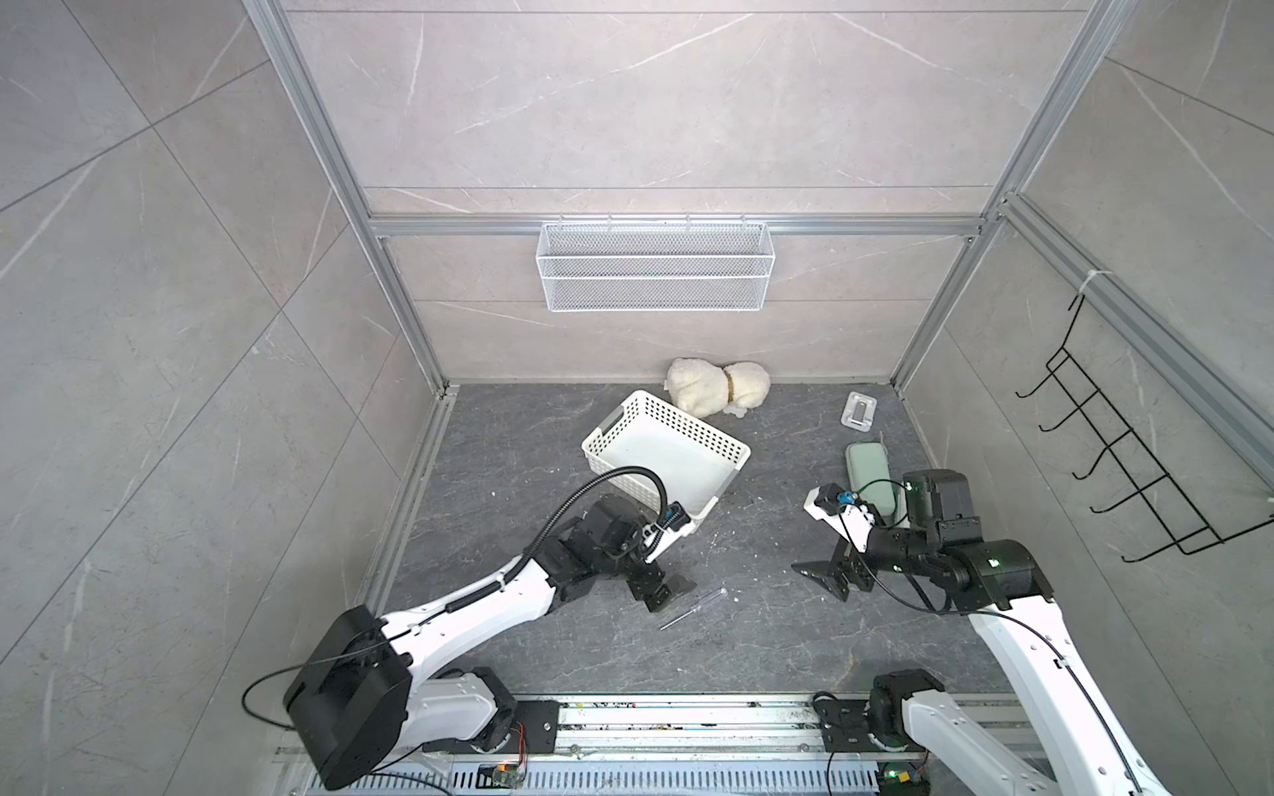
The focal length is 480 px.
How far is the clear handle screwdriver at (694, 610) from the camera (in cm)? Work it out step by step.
Edges: (661, 630), (727, 590)
Real size ≈ 13.7 cm
Size in pixels = √((727 − 661)² + (630 − 590)²) = 77 px
Distance = focal length × real size ÷ size in pixels = 480 × 13.7 ÷ 77 = 85.4 cm
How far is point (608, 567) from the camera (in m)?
0.67
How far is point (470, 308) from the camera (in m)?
1.10
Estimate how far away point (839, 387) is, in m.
1.24
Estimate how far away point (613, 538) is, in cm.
64.0
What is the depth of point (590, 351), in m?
1.20
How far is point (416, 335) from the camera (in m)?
1.12
